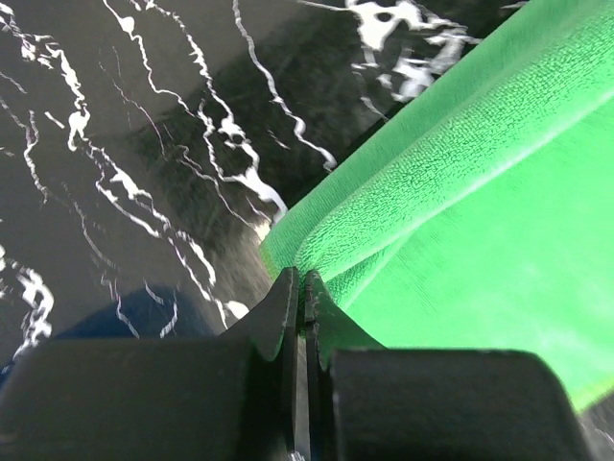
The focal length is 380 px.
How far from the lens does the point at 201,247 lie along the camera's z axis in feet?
0.70

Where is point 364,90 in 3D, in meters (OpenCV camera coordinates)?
(0.028, -0.073, 0.190)

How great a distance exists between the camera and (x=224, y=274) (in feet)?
0.71

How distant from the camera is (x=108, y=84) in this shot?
0.629ft

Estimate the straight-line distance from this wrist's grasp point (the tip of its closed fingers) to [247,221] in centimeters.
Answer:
7.3

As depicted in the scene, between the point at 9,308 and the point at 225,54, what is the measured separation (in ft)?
0.65

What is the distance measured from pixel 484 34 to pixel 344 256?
135 mm

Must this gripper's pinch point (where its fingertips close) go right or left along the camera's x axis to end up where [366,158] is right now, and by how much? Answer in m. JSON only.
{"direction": "right", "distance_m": 0.029}

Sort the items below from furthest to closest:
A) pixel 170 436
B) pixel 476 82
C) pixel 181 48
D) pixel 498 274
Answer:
pixel 498 274 → pixel 181 48 → pixel 476 82 → pixel 170 436

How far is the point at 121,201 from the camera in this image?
0.680 ft

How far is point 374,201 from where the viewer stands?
0.485ft

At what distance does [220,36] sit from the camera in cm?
18.5

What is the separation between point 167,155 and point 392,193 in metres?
0.12

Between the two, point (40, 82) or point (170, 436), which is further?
point (40, 82)

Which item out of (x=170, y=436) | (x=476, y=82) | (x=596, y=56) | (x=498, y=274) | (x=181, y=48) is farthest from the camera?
(x=498, y=274)

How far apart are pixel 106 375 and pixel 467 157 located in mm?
145

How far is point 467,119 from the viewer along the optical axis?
0.15m

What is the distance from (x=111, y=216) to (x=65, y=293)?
58 millimetres

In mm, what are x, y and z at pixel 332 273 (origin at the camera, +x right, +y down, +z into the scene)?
(9, 15, 148)

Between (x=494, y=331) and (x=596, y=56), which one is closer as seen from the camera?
(x=596, y=56)

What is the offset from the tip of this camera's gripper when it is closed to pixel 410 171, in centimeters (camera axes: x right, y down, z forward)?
(4.3, -4.4, 0.1)

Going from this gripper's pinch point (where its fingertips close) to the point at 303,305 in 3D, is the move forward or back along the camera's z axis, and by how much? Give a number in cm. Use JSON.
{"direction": "back", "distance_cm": 3.7}

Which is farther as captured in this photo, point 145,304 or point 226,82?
point 145,304

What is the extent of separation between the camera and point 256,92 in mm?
191

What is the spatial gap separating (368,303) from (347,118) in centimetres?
10.1

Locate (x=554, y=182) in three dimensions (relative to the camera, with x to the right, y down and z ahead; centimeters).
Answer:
(13.0, -2.7, 19.6)

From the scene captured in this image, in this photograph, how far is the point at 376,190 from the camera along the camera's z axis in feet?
0.49
